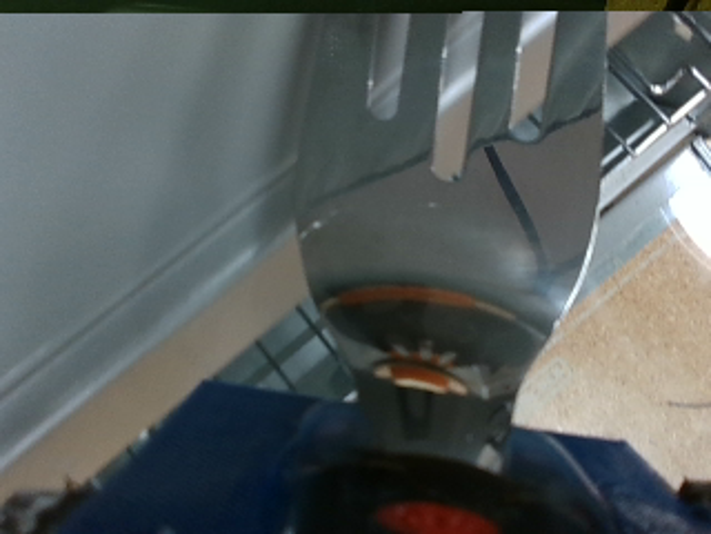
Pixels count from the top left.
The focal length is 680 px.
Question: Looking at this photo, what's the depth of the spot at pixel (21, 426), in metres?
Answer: 0.118 metres

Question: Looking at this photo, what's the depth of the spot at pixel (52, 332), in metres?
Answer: 0.119 metres

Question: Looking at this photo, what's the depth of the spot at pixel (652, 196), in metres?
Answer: 0.306 metres

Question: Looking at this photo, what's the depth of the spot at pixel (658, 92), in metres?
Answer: 0.254 metres

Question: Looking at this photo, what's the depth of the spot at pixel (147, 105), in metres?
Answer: 0.129 metres

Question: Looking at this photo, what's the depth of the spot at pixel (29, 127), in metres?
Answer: 0.128 metres

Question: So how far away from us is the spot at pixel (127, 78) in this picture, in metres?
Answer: 0.130 metres

